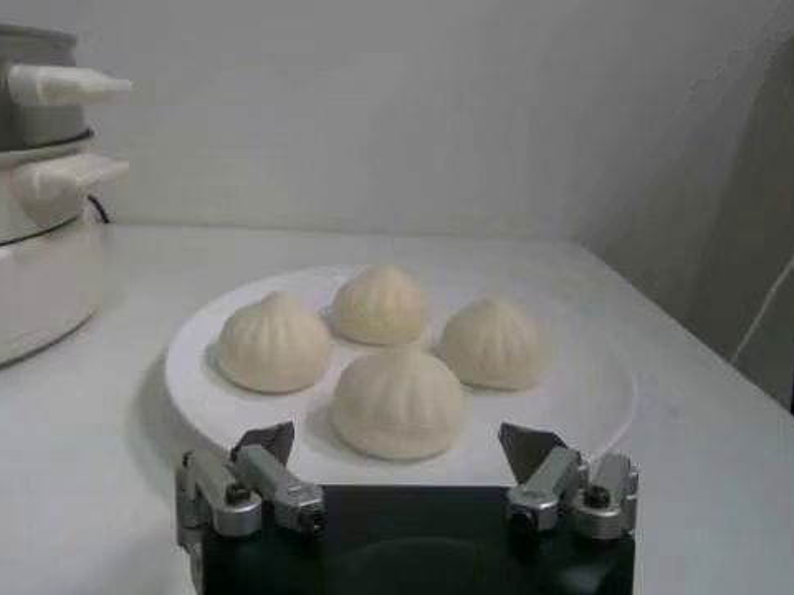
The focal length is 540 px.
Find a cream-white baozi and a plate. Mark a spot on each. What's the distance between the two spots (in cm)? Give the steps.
Cream-white baozi: pixel (273, 342), depth: about 33.7 cm
Plate: pixel (583, 402), depth: about 34.1 cm
Offset across the image: about 19.8 cm
Depth offset = 34.1 - 33.7 = 0.4 cm
Straight-line distance = sqrt(offset across the image^2 + depth offset^2) = sqrt(19.8^2 + 0.4^2) = 19.8 cm
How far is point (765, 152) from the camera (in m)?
0.688
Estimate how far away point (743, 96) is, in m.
0.660
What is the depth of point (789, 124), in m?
0.673
